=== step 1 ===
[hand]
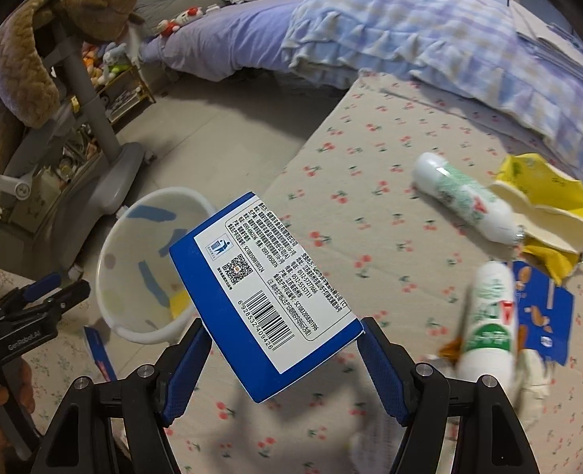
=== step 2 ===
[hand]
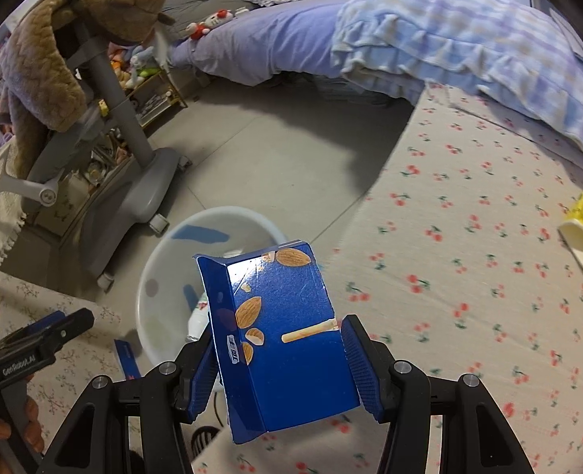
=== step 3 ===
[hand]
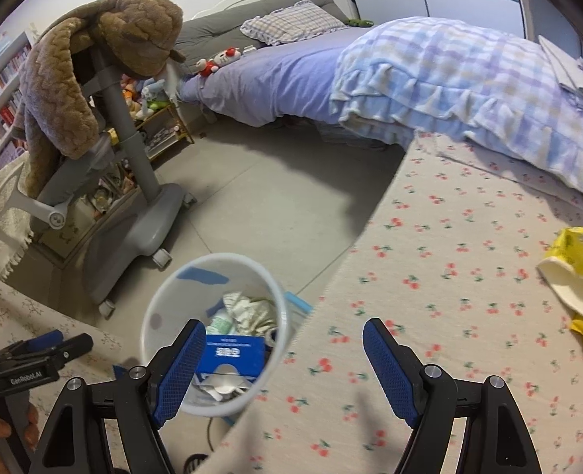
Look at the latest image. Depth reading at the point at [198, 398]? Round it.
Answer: 23 centimetres
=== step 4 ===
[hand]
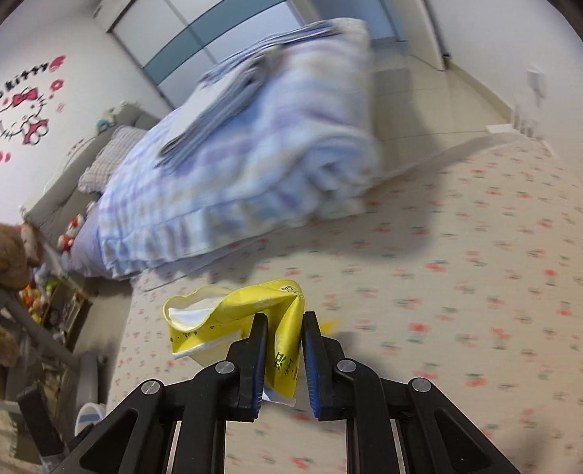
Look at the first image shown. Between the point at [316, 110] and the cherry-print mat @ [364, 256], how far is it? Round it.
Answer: 76 centimetres
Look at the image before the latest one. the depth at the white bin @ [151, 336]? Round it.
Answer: 25 centimetres
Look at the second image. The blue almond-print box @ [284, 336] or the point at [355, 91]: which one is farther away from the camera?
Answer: the point at [355, 91]
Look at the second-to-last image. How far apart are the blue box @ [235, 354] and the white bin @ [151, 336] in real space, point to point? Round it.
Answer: 11 centimetres
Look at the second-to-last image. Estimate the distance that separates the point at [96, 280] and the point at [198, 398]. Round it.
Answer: 77 centimetres
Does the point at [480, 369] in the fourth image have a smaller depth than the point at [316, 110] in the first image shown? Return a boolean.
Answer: true
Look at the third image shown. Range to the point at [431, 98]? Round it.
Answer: 29 centimetres
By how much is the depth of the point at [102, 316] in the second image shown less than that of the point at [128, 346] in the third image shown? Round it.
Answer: 17 centimetres
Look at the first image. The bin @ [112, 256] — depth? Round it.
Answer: 26 centimetres
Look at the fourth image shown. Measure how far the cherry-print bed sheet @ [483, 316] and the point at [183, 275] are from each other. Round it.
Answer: 40 centimetres
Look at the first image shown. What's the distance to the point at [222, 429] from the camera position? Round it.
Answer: 14 centimetres
